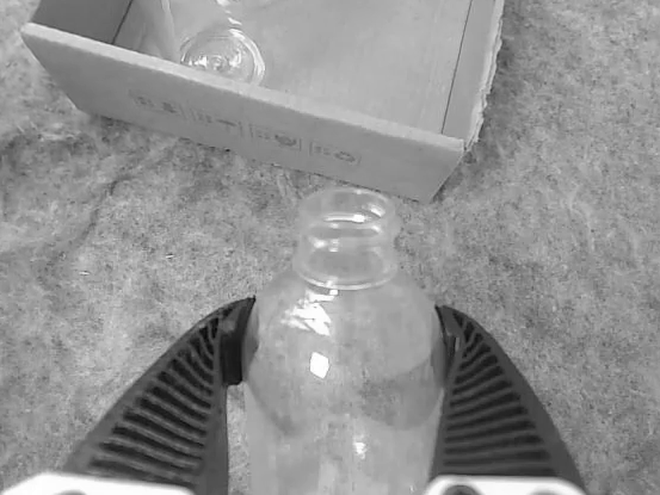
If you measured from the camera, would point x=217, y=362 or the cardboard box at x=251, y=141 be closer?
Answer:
Point x=217, y=362.
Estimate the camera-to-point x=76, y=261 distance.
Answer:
21.3 centimetres.
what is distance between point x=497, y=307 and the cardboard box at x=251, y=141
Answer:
11.6 centimetres.
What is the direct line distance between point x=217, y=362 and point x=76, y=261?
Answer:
12.9 centimetres.
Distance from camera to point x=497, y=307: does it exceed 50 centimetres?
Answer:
Nope.
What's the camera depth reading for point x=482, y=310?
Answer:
20.9 centimetres.
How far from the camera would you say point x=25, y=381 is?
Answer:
20.2 centimetres.
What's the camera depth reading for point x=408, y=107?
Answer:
23.2 centimetres.
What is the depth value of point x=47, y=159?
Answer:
22.4 centimetres.
